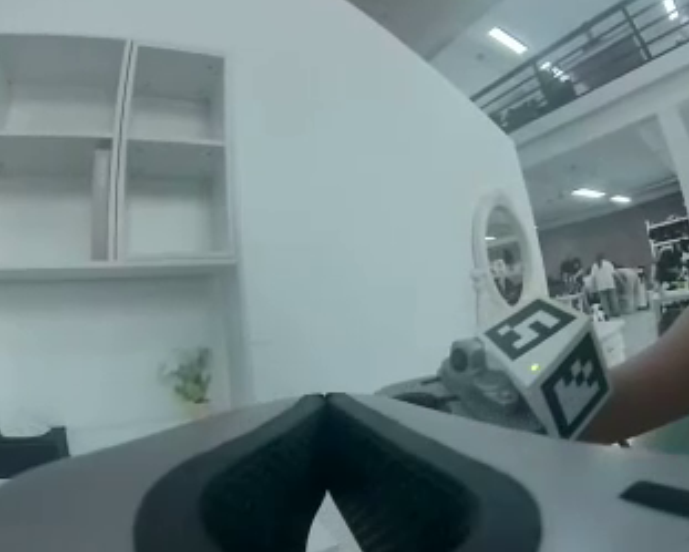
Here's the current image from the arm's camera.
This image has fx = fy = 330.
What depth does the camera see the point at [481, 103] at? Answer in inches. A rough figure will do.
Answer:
200 in
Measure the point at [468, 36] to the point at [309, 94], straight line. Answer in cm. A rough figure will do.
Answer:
480 cm
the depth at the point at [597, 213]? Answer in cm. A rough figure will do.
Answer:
540 cm
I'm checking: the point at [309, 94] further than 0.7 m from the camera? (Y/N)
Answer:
Y
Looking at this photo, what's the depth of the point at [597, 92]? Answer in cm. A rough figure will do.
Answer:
357 cm
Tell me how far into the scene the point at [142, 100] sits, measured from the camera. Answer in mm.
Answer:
917 mm
